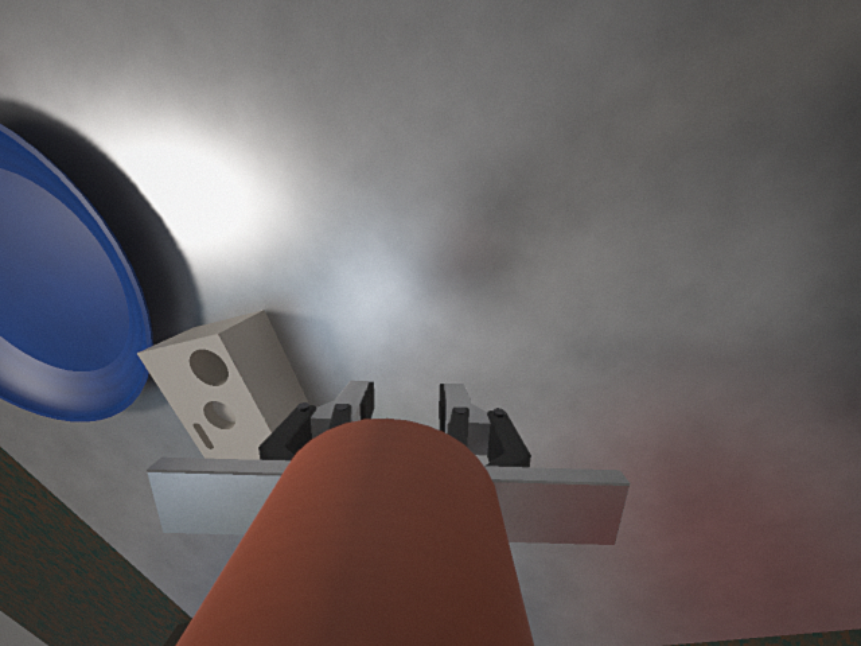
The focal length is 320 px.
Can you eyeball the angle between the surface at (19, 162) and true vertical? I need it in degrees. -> 68
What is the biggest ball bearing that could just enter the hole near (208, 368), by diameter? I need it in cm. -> 2.9
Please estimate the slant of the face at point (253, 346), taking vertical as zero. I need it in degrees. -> 0
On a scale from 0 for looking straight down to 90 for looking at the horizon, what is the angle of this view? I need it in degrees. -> 23
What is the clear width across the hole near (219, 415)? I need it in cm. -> 2.6
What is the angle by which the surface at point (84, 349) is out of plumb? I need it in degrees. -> 90
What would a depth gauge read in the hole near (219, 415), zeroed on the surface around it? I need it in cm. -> 0.9
